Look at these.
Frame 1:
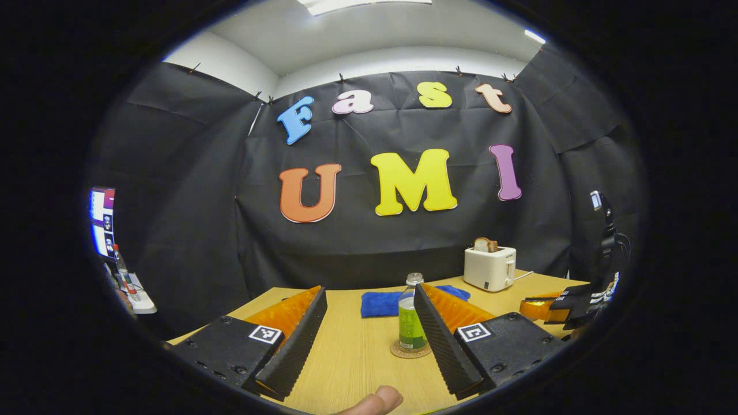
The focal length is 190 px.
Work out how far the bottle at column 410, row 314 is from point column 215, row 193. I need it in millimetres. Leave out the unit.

826

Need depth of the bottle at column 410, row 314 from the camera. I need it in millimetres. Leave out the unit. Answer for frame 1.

248

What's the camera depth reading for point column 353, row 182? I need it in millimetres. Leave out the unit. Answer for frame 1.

700

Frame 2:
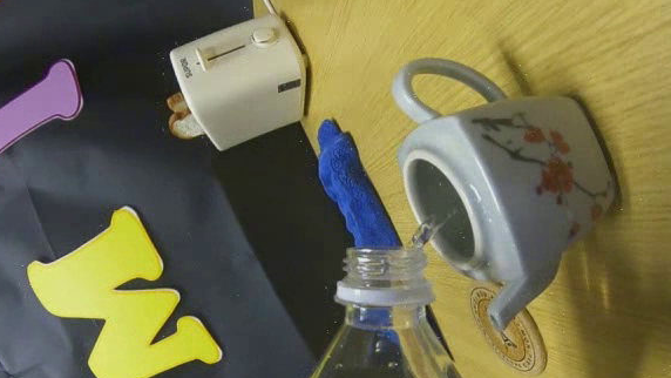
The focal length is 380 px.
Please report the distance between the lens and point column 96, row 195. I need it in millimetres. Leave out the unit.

533

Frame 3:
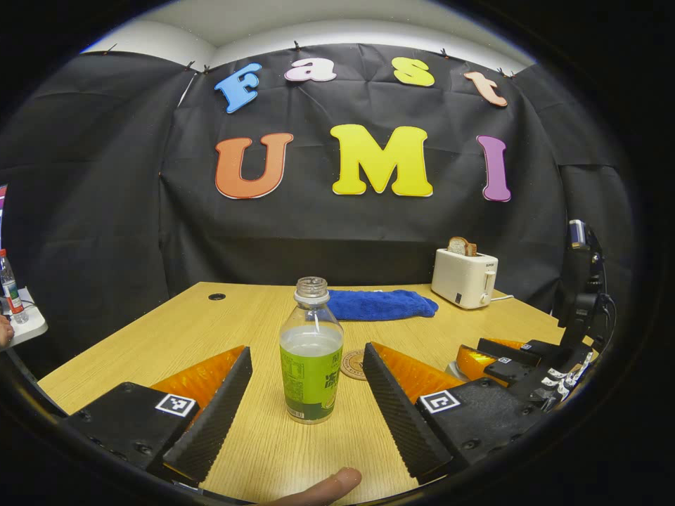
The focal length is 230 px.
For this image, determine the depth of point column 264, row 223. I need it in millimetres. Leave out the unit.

659

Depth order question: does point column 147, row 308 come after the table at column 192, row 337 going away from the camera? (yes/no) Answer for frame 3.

yes

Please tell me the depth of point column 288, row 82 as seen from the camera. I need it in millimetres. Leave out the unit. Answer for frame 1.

871

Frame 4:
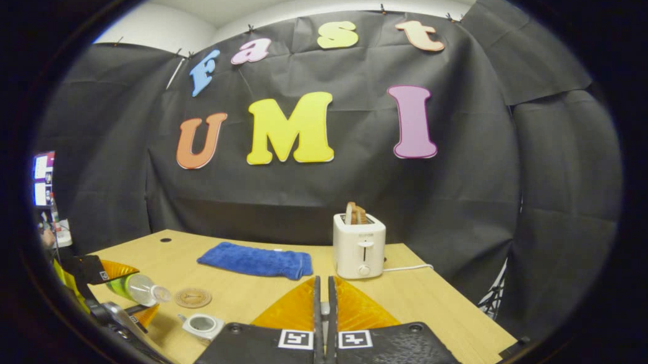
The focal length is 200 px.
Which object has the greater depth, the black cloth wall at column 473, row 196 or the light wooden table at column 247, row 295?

black cloth wall

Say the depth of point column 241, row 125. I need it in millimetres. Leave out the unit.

818

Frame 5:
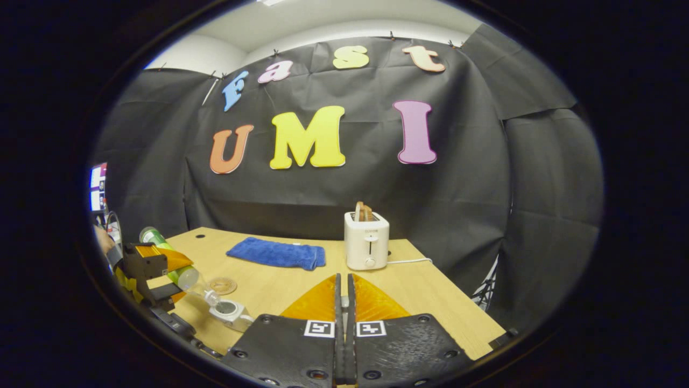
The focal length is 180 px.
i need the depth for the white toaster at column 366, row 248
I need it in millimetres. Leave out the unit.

485

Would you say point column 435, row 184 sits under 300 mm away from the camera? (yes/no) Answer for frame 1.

no

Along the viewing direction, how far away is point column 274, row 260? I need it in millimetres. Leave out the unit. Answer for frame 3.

690

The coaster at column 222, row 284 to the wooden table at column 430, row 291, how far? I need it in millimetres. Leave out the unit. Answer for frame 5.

542

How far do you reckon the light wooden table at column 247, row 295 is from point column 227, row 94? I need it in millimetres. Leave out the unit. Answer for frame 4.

979

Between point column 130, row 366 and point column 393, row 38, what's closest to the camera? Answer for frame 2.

point column 393, row 38

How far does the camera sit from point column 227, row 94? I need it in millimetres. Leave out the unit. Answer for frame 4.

850

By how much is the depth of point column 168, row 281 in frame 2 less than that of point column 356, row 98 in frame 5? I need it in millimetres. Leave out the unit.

84

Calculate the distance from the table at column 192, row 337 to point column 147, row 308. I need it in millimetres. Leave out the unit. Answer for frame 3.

449

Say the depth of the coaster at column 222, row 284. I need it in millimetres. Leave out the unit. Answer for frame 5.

360

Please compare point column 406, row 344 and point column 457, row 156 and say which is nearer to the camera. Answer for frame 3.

point column 406, row 344

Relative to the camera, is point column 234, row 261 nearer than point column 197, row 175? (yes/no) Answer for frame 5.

yes

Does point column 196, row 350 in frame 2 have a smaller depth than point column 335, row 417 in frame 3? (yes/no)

no

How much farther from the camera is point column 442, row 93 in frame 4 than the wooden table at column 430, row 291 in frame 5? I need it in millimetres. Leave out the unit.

235

